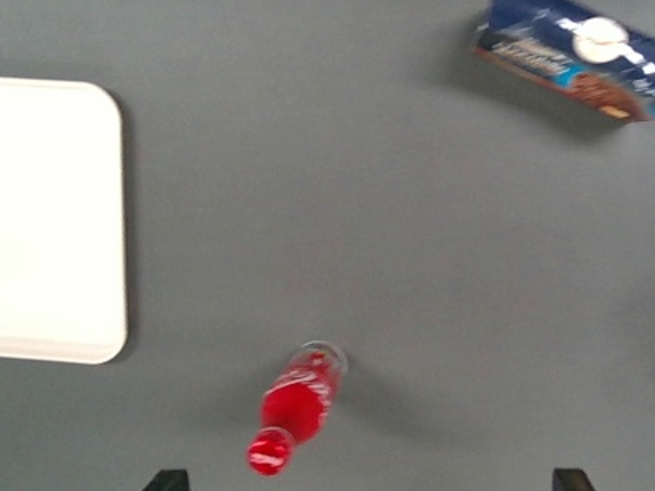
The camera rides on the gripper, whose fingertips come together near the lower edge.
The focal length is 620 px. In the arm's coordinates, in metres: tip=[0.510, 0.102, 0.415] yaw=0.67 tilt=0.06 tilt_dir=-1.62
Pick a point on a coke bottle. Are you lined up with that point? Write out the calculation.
Coke bottle: at (296, 410)
Where the gripper would land: (414, 245)
Gap right in the image ≈ -0.091 m
Gap up in the image ≈ -0.109 m
Image right, in the arm's axes = (cos(yaw), sin(yaw)) = (cos(0.67), sin(0.67)) = (0.784, 0.621)
Image up, in the arm's axes = (-sin(yaw), cos(yaw)) = (-0.621, 0.784)
Move = gap right × image right + gap up × image up = -0.091 × (0.784, 0.621) + (-0.109) × (-0.621, 0.784) = (-0.004, -0.142) m
New position = tip + move = (0.510, 0.102) + (-0.004, -0.142) = (0.506, -0.040) m
Distance to move = √((-0.004)² + (-0.142)²) = 0.142 m
Lined up (within 0.02 m)? 0.142 ≥ 0.02, so no
